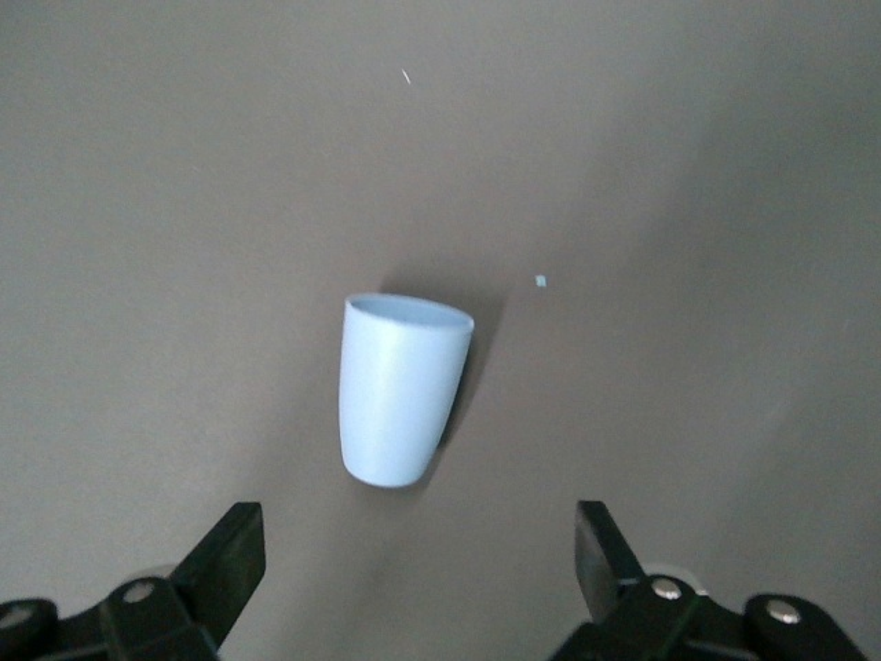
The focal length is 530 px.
the cup at pixel (399, 394) depth (from camera) = 0.297m
width of the cup at pixel (399, 394) = 0.070m
object length the cup at pixel (399, 394) = 0.122m
